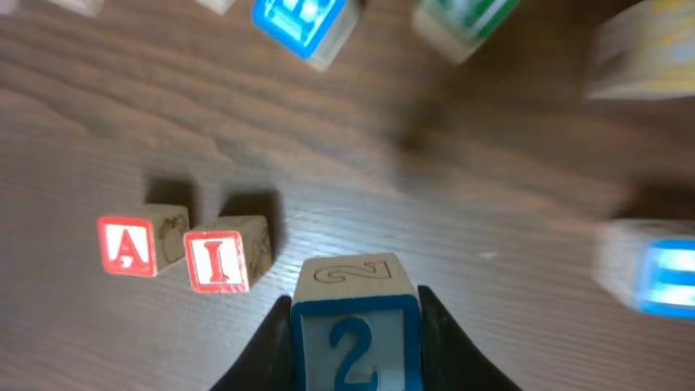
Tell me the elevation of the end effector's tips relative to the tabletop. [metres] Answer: 0.086
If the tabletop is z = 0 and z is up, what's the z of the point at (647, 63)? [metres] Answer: 0.030
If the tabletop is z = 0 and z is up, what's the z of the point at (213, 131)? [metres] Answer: 0.000
